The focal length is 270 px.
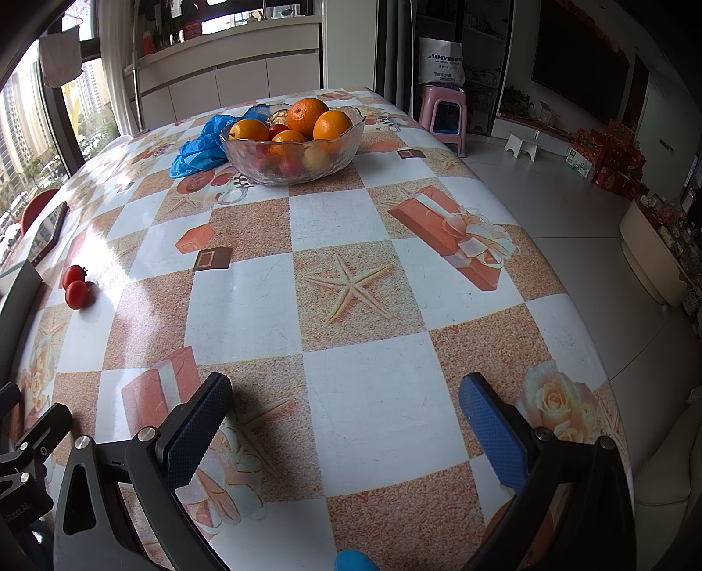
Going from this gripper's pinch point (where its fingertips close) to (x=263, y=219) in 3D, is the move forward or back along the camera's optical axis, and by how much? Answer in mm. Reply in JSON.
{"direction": "forward", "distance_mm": 53}

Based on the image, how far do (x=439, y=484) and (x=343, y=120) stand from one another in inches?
9.42

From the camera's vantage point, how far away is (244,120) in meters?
0.187

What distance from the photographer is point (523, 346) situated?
0.119m

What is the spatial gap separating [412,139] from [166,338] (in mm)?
301

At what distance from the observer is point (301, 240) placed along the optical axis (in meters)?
0.168

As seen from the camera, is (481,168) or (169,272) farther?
(481,168)

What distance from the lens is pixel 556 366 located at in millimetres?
110

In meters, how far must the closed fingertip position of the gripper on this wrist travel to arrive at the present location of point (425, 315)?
0.050

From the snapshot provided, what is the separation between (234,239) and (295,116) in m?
0.126

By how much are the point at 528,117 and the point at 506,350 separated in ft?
8.925

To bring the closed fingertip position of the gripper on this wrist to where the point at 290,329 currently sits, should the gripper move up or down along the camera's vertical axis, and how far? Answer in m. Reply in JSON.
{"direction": "up", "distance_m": 0.022}

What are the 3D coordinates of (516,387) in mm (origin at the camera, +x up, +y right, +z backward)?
(-43, 84, -108)

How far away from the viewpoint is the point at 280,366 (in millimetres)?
119

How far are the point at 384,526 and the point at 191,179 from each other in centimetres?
31.7

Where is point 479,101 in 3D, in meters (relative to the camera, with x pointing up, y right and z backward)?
(1.520, 1.033, -1.460)

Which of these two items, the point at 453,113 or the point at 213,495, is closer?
the point at 213,495

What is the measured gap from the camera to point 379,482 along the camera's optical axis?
0.294 feet

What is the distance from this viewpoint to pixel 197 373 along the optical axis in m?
0.115

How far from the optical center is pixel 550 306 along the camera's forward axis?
0.428 ft

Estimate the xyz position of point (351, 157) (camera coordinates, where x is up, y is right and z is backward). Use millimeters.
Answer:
(119, 6, -204)

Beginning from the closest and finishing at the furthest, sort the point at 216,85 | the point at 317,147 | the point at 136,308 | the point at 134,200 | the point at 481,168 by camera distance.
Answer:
the point at 136,308 < the point at 317,147 < the point at 134,200 < the point at 216,85 < the point at 481,168

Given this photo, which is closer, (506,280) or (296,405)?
(296,405)

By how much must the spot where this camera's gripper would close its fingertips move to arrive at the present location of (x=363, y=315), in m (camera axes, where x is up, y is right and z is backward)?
(0.029, 0.008, -0.006)

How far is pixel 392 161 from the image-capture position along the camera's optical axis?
229 millimetres

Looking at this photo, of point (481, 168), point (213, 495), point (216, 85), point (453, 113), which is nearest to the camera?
point (213, 495)

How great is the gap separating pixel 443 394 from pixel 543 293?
97 millimetres
